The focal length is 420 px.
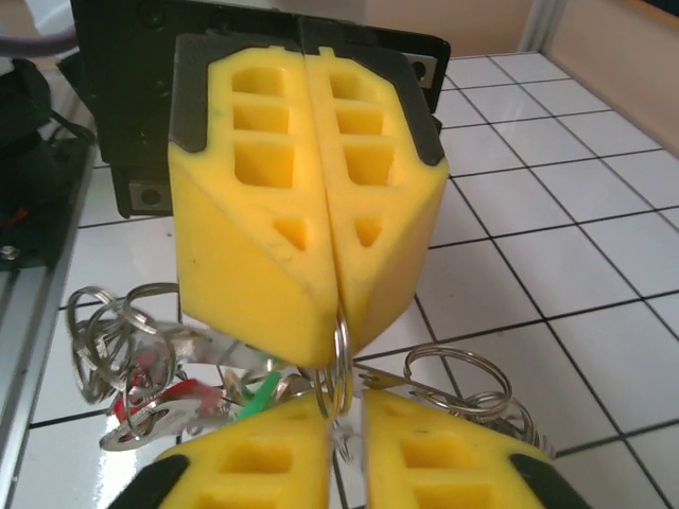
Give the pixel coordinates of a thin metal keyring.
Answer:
(340, 355)

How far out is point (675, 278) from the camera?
0.388 m

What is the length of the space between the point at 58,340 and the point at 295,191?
13.65 inches

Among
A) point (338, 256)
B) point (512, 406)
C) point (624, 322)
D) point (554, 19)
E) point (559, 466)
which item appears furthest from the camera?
point (554, 19)

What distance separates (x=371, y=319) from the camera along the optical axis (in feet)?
0.212

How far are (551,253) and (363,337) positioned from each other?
39.8 centimetres

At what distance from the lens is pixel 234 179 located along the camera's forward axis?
2.55 inches

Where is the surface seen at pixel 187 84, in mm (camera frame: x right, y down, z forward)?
(-28, -32, 76)

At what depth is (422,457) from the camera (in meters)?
0.070

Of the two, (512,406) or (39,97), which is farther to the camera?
(39,97)

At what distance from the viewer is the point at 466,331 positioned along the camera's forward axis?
345 millimetres

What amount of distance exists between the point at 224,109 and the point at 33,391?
0.327 m

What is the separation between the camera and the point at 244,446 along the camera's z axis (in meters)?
0.071

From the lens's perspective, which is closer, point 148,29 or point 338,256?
point 338,256

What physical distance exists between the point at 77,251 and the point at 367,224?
16.07 inches

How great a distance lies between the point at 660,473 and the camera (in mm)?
276

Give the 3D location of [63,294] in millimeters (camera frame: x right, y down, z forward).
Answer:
(-238, 30, 358)

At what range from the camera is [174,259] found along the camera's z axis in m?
0.389
